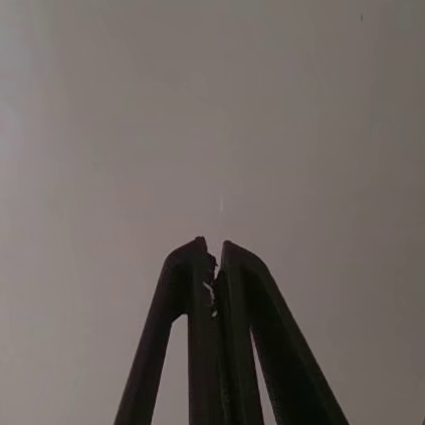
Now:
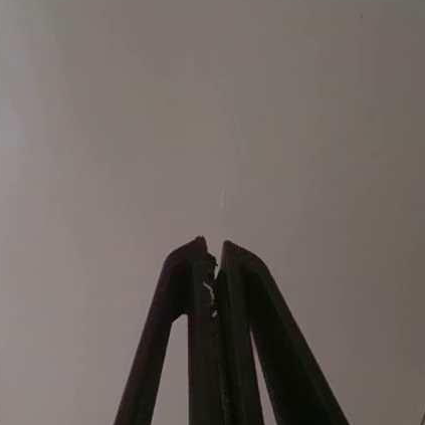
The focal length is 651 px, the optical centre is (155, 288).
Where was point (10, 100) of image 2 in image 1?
[8, 103]
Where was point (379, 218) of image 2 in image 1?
[379, 221]
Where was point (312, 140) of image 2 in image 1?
[313, 143]
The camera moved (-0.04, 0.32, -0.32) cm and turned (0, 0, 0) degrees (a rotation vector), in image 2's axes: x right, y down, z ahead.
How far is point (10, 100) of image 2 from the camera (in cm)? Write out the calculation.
Same point in image 1: (8, 103)
Lens distortion: small
Corrected for the turn = (8, 103) rotated by (0, 0, 0) degrees = (8, 103)
Shift in y = 103 - 100 = 3 px, too small to triangulate
Depth by eye: about 50.2 cm
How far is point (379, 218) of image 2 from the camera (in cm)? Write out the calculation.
Same point in image 1: (379, 221)
Lens distortion: small
Corrected for the turn = (379, 221) rotated by (0, 0, 0) degrees = (379, 221)
Shift in y = 221 - 218 = 3 px, too small to triangulate
Depth by eye: about 57.1 cm
